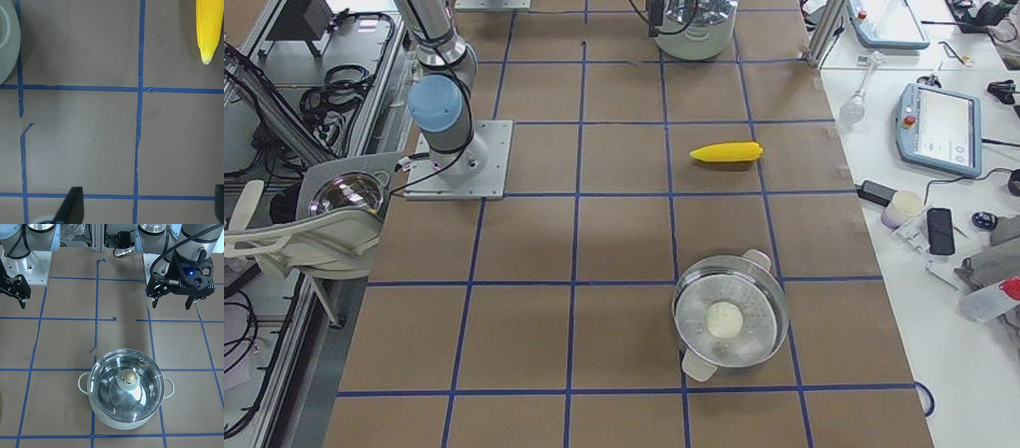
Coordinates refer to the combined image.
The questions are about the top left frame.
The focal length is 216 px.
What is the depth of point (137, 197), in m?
0.481
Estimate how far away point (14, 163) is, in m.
0.464
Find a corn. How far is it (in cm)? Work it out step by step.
Pixel: (210, 23)
Opposite edges: (196, 32), (220, 32)
Apparent size = 220 - 196 = 24 px
Physical size ~ 4.3 cm
Distance from the camera = focal length * physical size / apparent size = 216 * 4.3 / 24 = 38.7 cm
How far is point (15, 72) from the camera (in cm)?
43.4
